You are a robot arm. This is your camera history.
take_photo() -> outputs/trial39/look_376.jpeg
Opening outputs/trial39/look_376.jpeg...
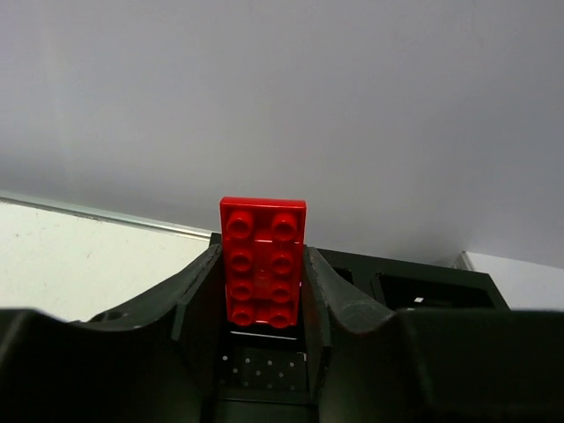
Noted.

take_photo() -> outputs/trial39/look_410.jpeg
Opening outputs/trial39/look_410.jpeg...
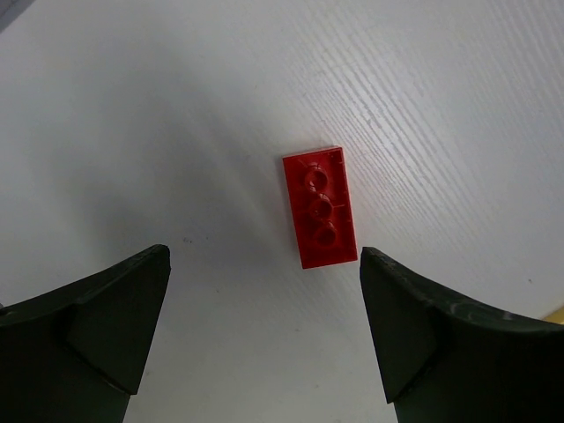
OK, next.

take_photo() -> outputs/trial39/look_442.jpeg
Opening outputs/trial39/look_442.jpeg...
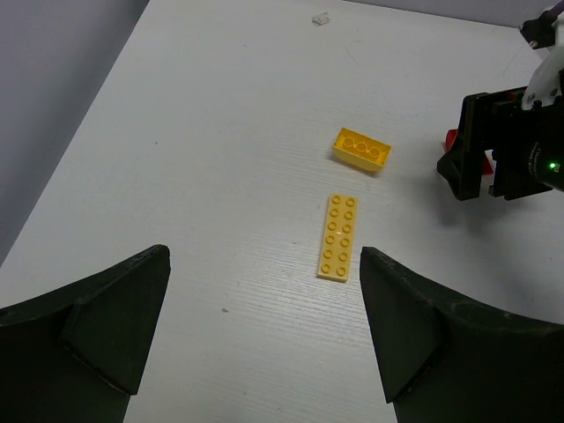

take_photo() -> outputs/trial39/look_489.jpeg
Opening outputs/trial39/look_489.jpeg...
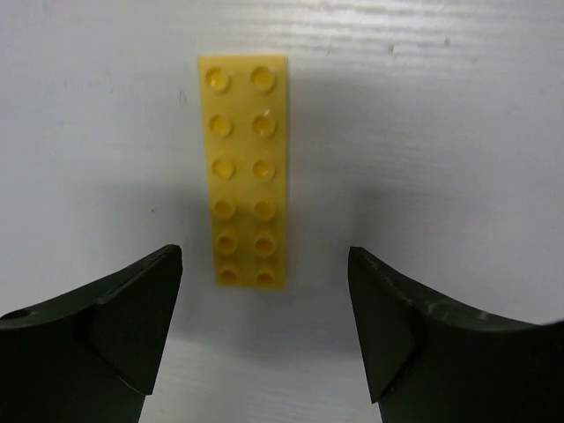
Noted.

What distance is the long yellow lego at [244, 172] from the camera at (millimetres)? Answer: 136
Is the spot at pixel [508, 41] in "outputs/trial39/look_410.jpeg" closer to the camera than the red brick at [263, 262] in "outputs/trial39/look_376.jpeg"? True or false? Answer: False.
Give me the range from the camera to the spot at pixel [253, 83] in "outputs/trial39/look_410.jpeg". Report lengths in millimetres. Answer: 197
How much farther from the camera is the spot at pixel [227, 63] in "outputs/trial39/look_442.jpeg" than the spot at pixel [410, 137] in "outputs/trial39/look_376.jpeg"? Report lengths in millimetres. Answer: 126
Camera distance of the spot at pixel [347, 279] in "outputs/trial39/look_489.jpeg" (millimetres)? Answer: 157
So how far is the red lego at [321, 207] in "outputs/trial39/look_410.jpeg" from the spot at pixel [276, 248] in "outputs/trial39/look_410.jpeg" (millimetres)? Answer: 45
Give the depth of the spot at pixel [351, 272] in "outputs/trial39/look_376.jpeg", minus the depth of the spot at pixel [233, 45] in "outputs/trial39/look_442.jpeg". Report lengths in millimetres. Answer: -289
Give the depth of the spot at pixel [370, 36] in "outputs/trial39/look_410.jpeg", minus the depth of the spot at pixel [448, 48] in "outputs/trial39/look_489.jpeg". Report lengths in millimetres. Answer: 70
